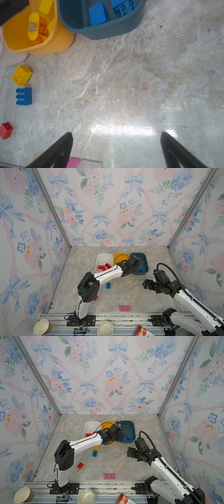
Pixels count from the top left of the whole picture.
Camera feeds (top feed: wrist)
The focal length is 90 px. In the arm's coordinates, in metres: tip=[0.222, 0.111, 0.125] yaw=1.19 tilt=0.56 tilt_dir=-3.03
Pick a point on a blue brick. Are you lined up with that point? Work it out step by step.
Blue brick: at (24, 96)
Going straight down, the gripper lands at: (131, 109)
Error right in the picture ~ -0.303 m
Error up in the picture ~ 0.022 m
Picture right, in the arm's axes = (cos(yaw), sin(yaw)) = (cos(1.19), sin(1.19)) = (0.372, 0.928)
Picture up, in the arm's axes = (-sin(yaw), cos(yaw)) = (-0.928, 0.372)
Move = error right * picture right + error up * picture up = -0.303 * (0.372, 0.928) + 0.022 * (-0.928, 0.372) = (-0.133, -0.273) m
Goal = tip + move = (0.222, 0.111) + (-0.133, -0.273) = (0.089, -0.162) m
Length of the move = sqrt((-0.133)**2 + (-0.273)**2) = 0.304 m
Lined up (within 0.02 m)? 0.304 >= 0.02, so no
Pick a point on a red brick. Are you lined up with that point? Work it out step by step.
Red brick: at (5, 130)
Going straight down, the gripper lands at: (131, 109)
Error right in the picture ~ -0.402 m
Error up in the picture ~ -0.085 m
Picture right, in the arm's axes = (cos(yaw), sin(yaw)) = (cos(1.19), sin(1.19)) = (0.372, 0.928)
Picture up, in the arm's axes = (-sin(yaw), cos(yaw)) = (-0.928, 0.372)
Move = error right * picture right + error up * picture up = -0.402 * (0.372, 0.928) + (-0.085) * (-0.928, 0.372) = (-0.071, -0.405) m
Goal = tip + move = (0.222, 0.111) + (-0.071, -0.405) = (0.151, -0.294) m
Length of the move = sqrt((-0.071)**2 + (-0.405)**2) = 0.411 m
Lined up (within 0.02 m)? 0.411 >= 0.02, so no
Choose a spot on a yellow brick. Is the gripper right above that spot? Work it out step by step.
Yellow brick: at (22, 75)
Going straight down, the gripper lands at: (131, 109)
Error right in the picture ~ -0.306 m
Error up in the picture ~ 0.079 m
Picture right, in the arm's axes = (cos(yaw), sin(yaw)) = (cos(1.19), sin(1.19)) = (0.372, 0.928)
Picture up, in the arm's axes = (-sin(yaw), cos(yaw)) = (-0.928, 0.372)
Move = error right * picture right + error up * picture up = -0.306 * (0.372, 0.928) + 0.079 * (-0.928, 0.372) = (-0.187, -0.255) m
Goal = tip + move = (0.222, 0.111) + (-0.187, -0.255) = (0.035, -0.144) m
Length of the move = sqrt((-0.187)**2 + (-0.255)**2) = 0.316 m
Lined up (within 0.02 m)? 0.316 >= 0.02, so no
